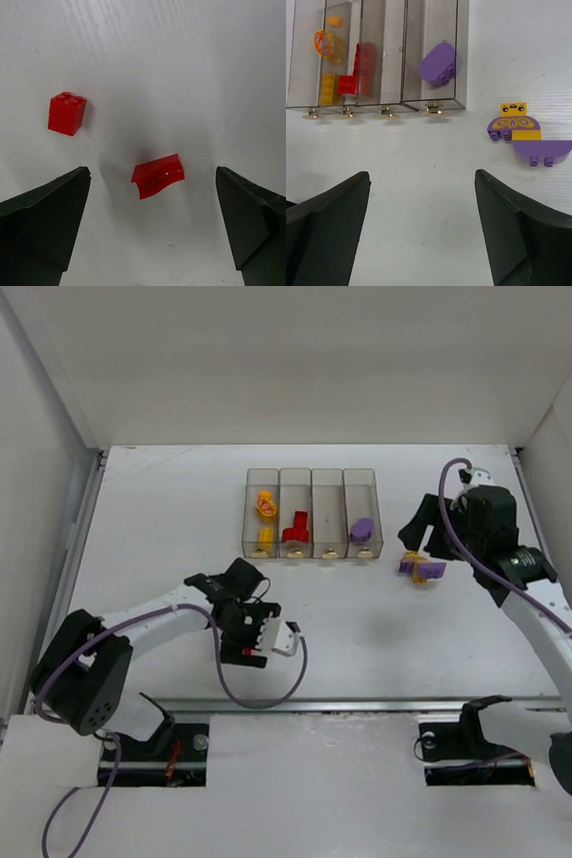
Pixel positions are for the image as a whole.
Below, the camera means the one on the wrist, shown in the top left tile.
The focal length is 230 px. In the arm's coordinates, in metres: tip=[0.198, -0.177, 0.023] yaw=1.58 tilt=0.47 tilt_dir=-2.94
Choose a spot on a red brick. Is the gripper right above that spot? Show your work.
Red brick: pixel (66, 113)
Where the gripper would land: (152, 168)
Error right in the picture ≈ -0.049 m
Error up in the picture ≈ 0.038 m
Picture right, in the arm's axes = (cos(yaw), sin(yaw)) = (cos(1.58), sin(1.58)) = (-0.009, 1.000)
Picture up, in the arm's axes = (-sin(yaw), cos(yaw)) = (-1.000, -0.009)
Move = error right × picture right + error up × picture up = -0.049 × (-0.009, 1.000) + 0.038 × (-1.000, -0.009) = (-0.038, -0.049) m
New position = tip + move = (0.198, -0.177) + (-0.038, -0.049) = (0.160, -0.226) m
Length of the move = √((-0.038)² + (-0.049)²) = 0.062 m
Lined up (within 0.02 m)? 0.062 ≥ 0.02, so no
